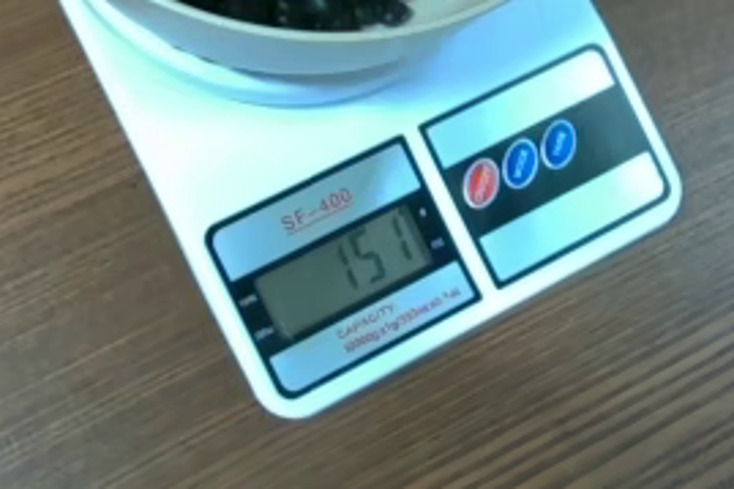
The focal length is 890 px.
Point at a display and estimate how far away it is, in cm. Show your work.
Location: (375, 255)
Endpoints: (269, 310), (419, 232)
Apparent span = √((419 − 269)² + (310 − 232)²) = 169 px
Actual span ≈ 5.1 cm
Depth = focal length × actual span / apparent span = 890 × 5.1 / 169 = 26.9 cm
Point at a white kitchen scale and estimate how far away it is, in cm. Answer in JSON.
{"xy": [386, 198], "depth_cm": 26.7}
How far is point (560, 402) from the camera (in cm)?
28.3
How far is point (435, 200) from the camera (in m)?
0.270
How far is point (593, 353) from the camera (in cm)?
28.8
